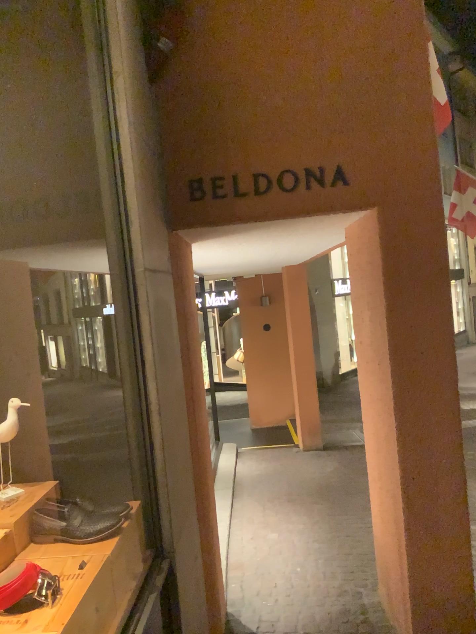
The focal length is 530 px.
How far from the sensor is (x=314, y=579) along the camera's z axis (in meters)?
3.36

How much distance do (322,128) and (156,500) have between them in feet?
5.48

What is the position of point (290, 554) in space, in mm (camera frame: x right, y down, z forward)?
(377, 1739, 3748)

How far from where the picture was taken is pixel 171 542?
187 cm

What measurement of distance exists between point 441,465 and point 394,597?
0.67m

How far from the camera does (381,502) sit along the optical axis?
246cm

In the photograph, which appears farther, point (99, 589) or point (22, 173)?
point (22, 173)

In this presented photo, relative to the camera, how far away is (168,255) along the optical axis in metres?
2.38

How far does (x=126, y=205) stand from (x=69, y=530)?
41.2 inches

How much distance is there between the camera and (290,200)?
2332 millimetres

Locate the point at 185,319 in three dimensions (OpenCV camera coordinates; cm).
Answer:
(-24, 4, 244)

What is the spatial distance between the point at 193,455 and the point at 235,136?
1539 mm

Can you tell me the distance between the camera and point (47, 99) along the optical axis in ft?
5.91

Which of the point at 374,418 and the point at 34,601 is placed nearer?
the point at 34,601

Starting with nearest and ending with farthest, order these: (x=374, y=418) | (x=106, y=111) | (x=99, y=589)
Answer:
(x=99, y=589) < (x=106, y=111) < (x=374, y=418)

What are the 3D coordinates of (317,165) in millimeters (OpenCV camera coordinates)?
(353, -634, 2320)

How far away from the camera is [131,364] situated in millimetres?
1832

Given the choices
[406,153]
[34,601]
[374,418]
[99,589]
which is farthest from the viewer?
[374,418]

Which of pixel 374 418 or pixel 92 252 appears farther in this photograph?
pixel 374 418

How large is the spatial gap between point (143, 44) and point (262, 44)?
1.70ft

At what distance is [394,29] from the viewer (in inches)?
90.4

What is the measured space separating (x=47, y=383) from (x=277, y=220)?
1208mm

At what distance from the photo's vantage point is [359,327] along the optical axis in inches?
111
